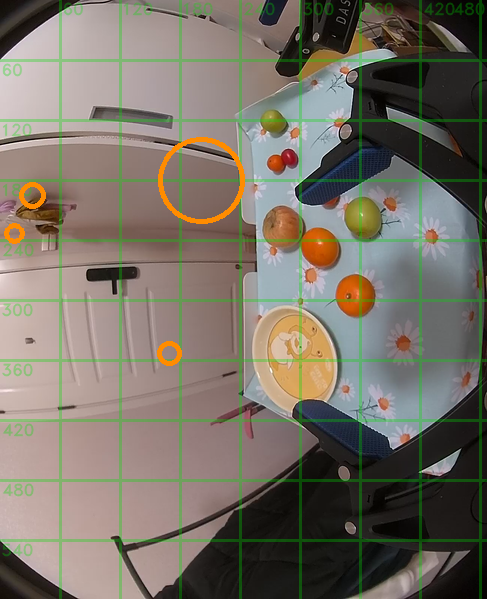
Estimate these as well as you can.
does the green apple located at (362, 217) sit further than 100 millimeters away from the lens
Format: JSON {"answer": true}
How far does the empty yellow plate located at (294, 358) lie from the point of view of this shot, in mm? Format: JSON {"answer_mm": 409}
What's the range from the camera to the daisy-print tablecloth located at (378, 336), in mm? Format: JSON {"answer_mm": 275}
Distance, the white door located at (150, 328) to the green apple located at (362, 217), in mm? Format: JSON {"answer_mm": 1173}
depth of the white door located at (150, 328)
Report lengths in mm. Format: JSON {"answer_mm": 1214}
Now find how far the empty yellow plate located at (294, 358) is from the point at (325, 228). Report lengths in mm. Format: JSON {"answer_mm": 238}
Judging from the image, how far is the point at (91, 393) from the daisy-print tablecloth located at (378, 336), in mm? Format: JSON {"answer_mm": 1302}
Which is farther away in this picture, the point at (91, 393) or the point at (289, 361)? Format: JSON {"answer": "point at (91, 393)"}
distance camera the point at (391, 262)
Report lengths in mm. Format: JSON {"answer_mm": 252}
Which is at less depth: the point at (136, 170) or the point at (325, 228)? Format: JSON {"answer": "point at (325, 228)"}
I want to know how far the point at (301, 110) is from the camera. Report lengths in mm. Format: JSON {"answer_mm": 323}
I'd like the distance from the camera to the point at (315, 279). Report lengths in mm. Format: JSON {"answer_mm": 367}
